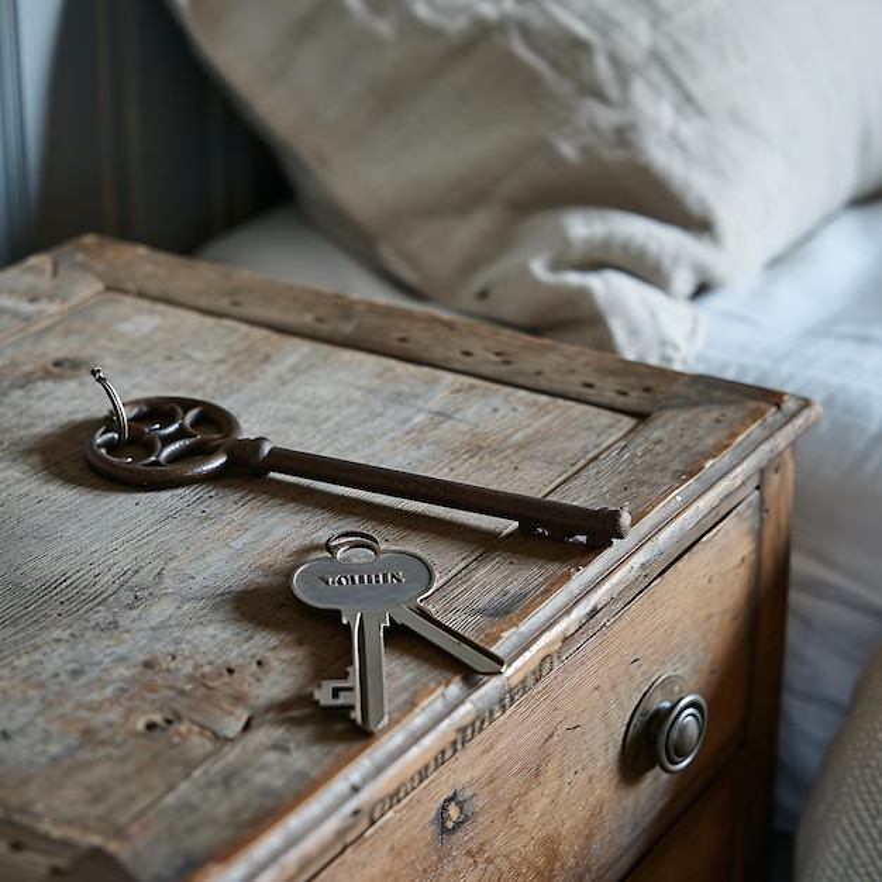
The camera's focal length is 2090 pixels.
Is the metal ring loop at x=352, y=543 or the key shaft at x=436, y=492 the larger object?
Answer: The key shaft.
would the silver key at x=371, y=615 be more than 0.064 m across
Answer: Nope.
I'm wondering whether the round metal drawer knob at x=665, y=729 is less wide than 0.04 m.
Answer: Yep.
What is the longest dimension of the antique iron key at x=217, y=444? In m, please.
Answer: 0.15 m.
